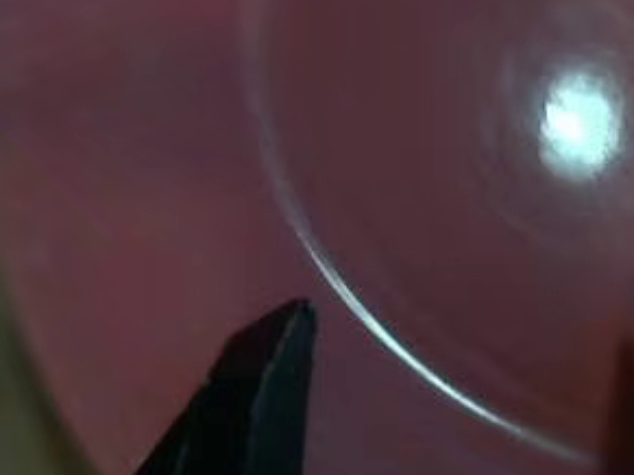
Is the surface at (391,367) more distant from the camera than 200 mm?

No

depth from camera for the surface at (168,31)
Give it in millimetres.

About 133 mm from the camera.

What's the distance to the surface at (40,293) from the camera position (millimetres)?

It's about 115 mm away.

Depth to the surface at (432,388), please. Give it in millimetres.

118 mm, roughly.

